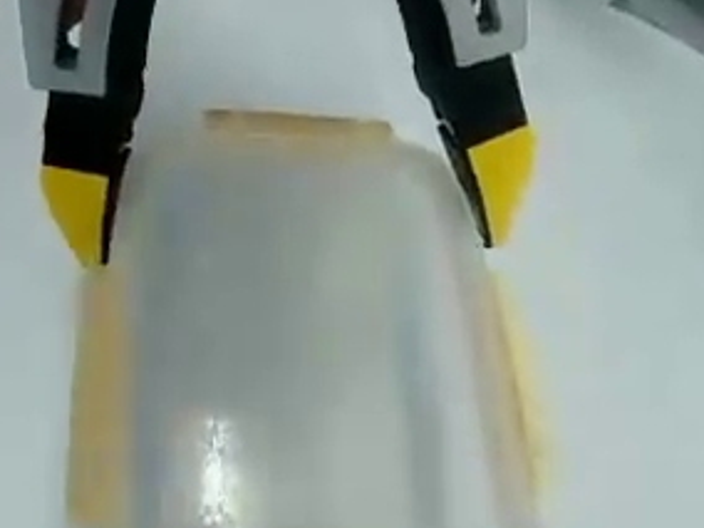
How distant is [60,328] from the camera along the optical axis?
7.26 inches

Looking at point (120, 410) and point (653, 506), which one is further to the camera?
point (653, 506)

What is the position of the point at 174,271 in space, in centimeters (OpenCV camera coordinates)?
(-6.7, 0.2, 19.0)

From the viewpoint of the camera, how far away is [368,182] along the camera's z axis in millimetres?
226

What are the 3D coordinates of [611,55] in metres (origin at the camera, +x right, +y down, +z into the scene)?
(0.260, -0.214, 0.449)

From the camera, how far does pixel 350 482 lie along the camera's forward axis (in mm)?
163

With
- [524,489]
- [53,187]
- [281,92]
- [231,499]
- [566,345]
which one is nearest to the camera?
[53,187]

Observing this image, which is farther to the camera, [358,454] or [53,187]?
[358,454]

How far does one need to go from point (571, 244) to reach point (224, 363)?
202mm

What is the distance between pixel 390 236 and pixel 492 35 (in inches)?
4.38

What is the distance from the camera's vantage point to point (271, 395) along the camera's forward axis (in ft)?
0.567

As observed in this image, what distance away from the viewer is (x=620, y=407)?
8.89 inches

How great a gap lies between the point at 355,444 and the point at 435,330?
0.057m

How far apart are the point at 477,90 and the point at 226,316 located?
0.379 feet

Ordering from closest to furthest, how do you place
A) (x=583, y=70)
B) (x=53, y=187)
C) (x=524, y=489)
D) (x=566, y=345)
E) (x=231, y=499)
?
1. (x=53, y=187)
2. (x=231, y=499)
3. (x=524, y=489)
4. (x=566, y=345)
5. (x=583, y=70)

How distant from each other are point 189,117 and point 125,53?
15.3cm

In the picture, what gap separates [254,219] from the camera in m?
0.206

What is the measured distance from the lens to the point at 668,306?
27.4cm

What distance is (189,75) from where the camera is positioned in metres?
0.282

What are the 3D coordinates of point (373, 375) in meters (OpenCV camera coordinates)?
(0.008, 0.040, 0.185)

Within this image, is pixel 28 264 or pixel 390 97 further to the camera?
pixel 390 97

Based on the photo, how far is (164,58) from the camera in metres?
0.288

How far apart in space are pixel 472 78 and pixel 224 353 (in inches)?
4.78
